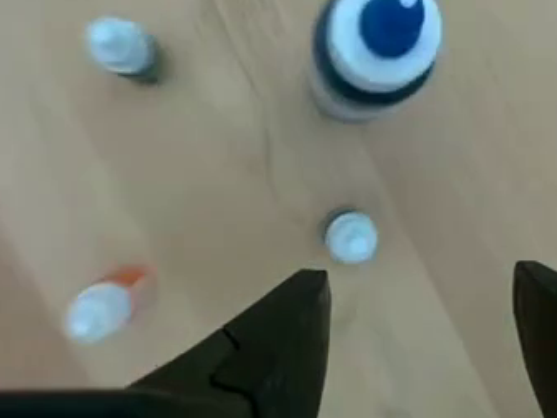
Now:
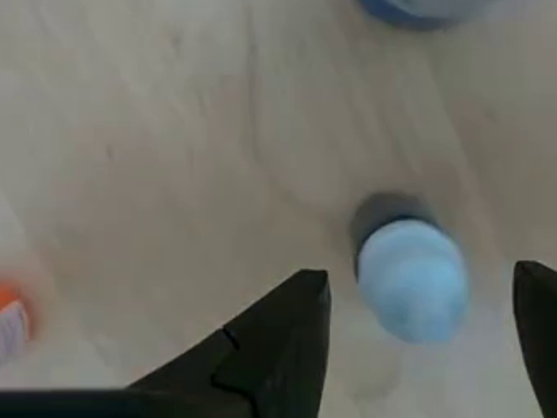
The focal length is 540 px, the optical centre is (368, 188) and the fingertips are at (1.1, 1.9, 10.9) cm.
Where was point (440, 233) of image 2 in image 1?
[368, 218]
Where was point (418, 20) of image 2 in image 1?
[353, 120]
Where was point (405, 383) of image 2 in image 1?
[360, 314]
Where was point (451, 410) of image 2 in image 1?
[389, 330]
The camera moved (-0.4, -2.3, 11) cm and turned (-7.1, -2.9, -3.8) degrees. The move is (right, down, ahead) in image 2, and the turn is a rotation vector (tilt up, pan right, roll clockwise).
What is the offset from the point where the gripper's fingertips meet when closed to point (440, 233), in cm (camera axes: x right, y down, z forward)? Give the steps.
In image 1: (368, 218)
Lens distortion: small
Without the rotation = (368, 218) rotated by (7.1, 2.9, 3.8) degrees = (396, 152)
Disparity in y = 152 - 233 = -81 px
Pixels from centre = 152 - 188 = -36 px
Depth = (focal length × move down - pixels from centre × move ahead) / disparity = (540 × (-2.3) - (-36) × 11) / (-81) = (-1242 - (-396)) / (-81) = -846 / (-81) = 10.4 cm
Right of the camera = (x - centre x) × depth / focal length = (440 - 368) × 10.4 / 540 = 1.4 cm
Down from the camera = (y - centre y) × depth / focal length = (233 - 188) × 10.4 / 540 = 0.9 cm
From the fingertips = (right, down, depth) - fingertips = (1.4, 0.9, 10.4) - (1.1, 1.9, 10.9) = (0.3, -1.0, -0.5) cm
Would closing now pinch that exact spot? maybe
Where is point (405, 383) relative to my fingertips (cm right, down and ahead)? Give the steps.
In image 1: (360, 314)
Lens distortion: small
Without the rotation = (360, 314) rotated by (7.1, 2.9, 3.8) degrees = (381, 245)
Disparity in y = 245 - 383 = -138 px
Pixels from centre = 245 - 188 = 57 px
Depth = (focal length × move down - pixels from centre × move ahead) / disparity = (540 × (-2.3) - 57 × 11) / (-138) = (-1242 - 627) / (-138) = -1869 / (-138) = 13.5 cm
Right of the camera = (x - centre x) × depth / focal length = (405 - 368) × 13.5 / 540 = 0.9 cm
Down from the camera = (y - centre y) × depth / focal length = (383 - 188) × 13.5 / 540 = 4.9 cm
From the fingertips = (right, down, depth) - fingertips = (0.9, 4.9, 13.5) - (1.1, 1.9, 10.9) = (-0.2, 3.0, 2.6) cm
Would closing now pinch that exact spot? no
